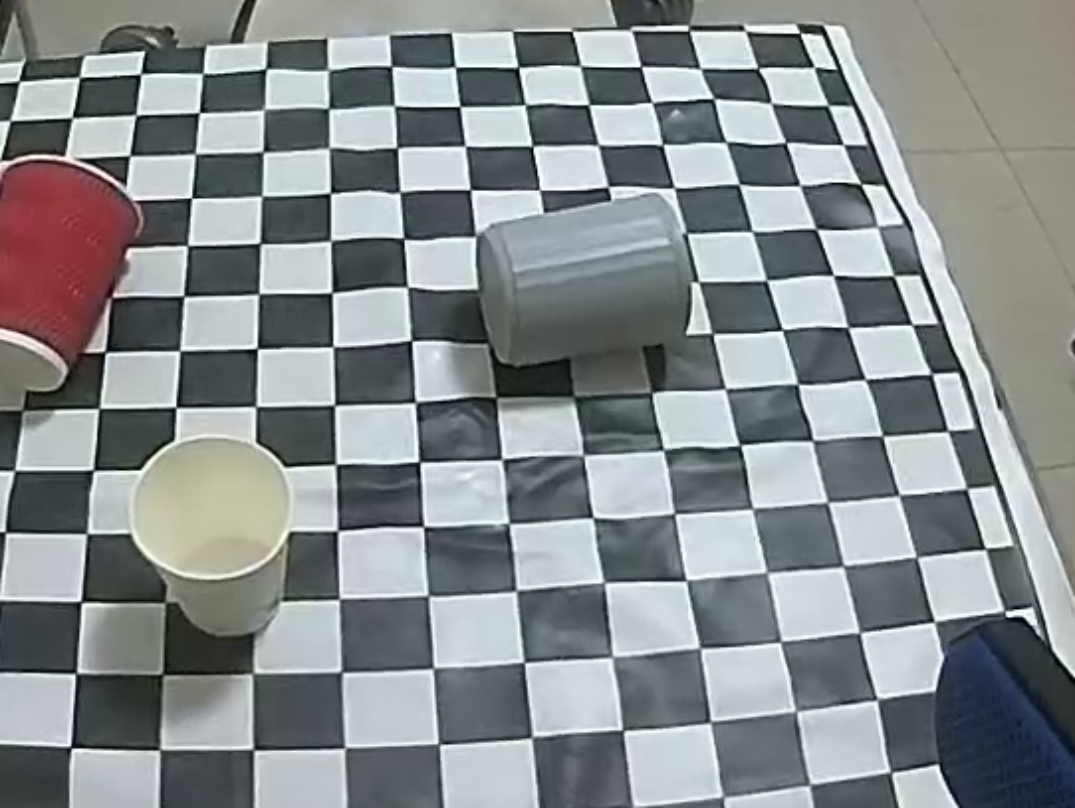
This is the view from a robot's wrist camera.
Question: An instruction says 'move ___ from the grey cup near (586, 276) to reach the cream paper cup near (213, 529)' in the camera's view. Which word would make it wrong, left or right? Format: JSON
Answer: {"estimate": "right"}

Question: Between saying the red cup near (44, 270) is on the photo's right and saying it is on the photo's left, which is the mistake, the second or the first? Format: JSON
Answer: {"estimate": "the first"}

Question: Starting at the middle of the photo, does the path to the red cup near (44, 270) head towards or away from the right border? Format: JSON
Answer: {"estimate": "away from"}

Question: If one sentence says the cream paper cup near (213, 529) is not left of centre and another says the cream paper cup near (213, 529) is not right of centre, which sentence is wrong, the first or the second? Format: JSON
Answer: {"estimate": "the first"}

